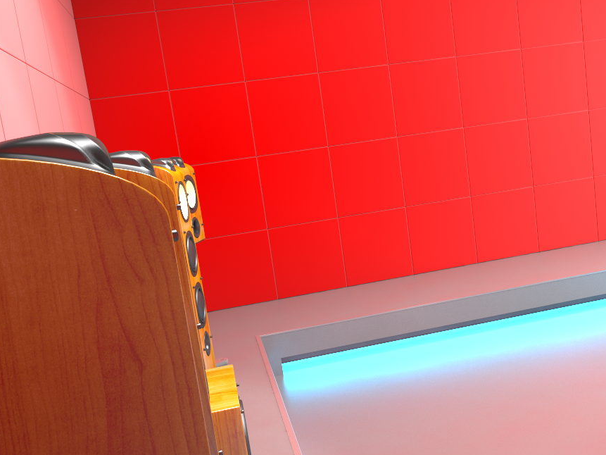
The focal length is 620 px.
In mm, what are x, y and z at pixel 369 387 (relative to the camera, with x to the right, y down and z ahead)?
(344, 829, 3228)

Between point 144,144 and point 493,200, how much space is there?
8.19 feet

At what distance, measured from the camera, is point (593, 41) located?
4551 millimetres

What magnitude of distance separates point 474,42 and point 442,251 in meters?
1.50

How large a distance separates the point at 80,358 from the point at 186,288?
52 cm

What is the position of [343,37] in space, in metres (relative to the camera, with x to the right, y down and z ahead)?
(0.28, -1.29, 4.25)

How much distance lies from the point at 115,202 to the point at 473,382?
2926mm

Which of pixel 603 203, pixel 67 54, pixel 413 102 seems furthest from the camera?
pixel 603 203

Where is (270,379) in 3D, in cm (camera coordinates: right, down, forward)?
(-15, 69, 284)

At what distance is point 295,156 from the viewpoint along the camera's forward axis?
4277 mm

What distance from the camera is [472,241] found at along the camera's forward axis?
455cm

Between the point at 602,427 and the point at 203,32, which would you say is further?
the point at 203,32

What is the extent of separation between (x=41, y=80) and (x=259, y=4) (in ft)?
5.95

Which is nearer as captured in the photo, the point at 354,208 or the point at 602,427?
the point at 602,427

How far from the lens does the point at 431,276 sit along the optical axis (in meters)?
4.38

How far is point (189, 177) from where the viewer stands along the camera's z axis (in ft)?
9.80

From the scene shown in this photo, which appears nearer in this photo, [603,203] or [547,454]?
[547,454]

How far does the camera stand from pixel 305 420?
2950mm

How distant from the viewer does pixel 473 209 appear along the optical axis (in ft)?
14.9

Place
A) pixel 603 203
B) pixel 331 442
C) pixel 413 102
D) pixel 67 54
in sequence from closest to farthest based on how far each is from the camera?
1. pixel 331 442
2. pixel 67 54
3. pixel 413 102
4. pixel 603 203

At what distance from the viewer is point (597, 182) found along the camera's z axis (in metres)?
4.67

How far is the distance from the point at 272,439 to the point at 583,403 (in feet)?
4.63

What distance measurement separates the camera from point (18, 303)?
42 cm
